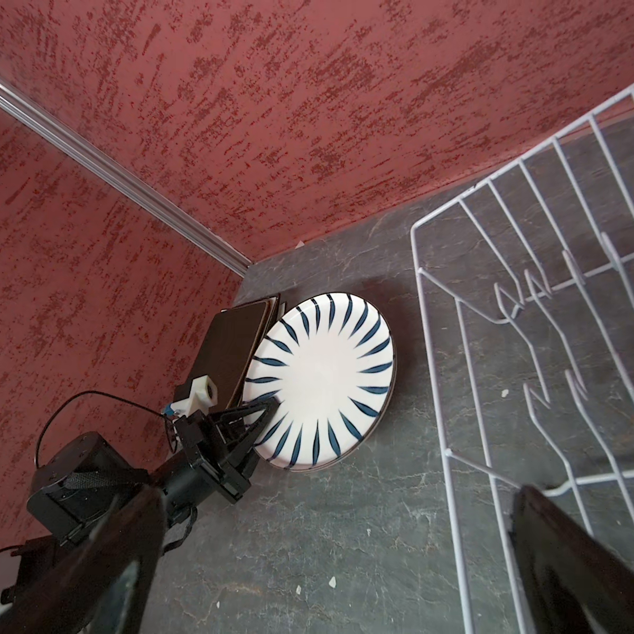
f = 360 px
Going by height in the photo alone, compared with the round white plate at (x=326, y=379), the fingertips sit lower.
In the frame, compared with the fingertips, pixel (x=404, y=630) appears lower.
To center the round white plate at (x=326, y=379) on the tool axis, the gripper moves 0.003 m left and 0.176 m down.
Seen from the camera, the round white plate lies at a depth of 0.429 m.
